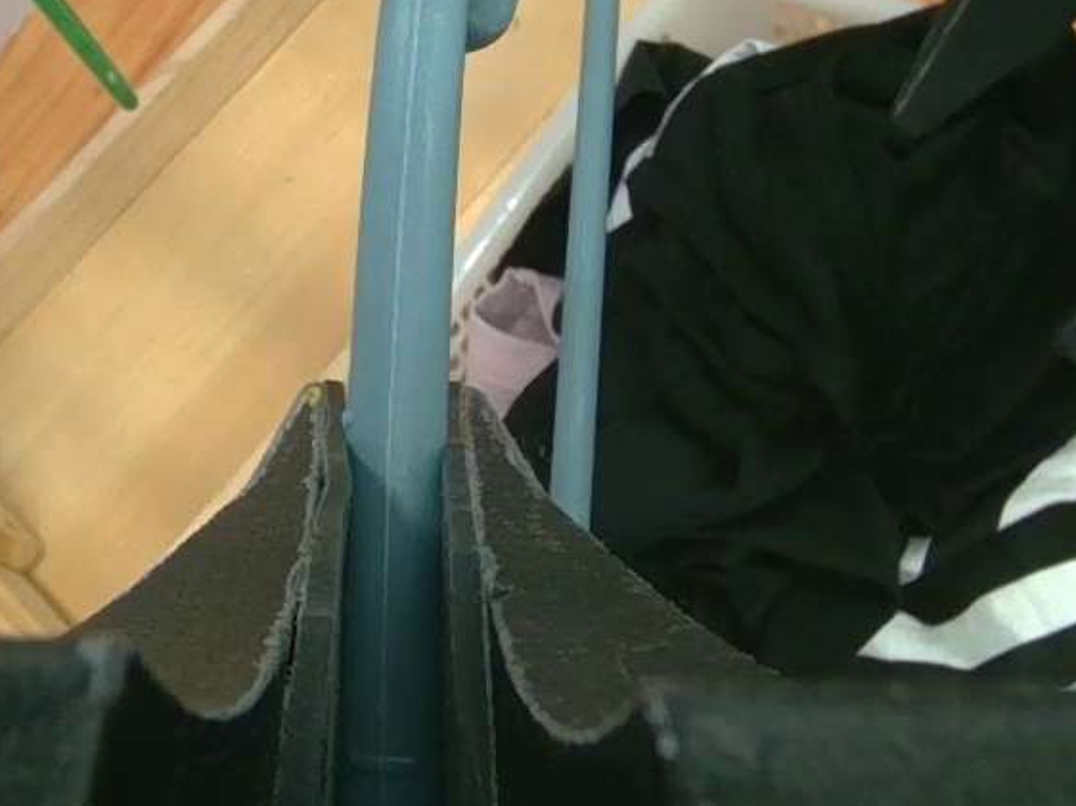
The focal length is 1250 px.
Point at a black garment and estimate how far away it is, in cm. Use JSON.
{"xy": [852, 267], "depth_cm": 43.9}
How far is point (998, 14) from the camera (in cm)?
32.7
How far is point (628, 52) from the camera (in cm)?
58.8
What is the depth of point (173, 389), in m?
0.690
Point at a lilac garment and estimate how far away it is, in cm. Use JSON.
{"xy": [512, 320], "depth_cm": 55.7}
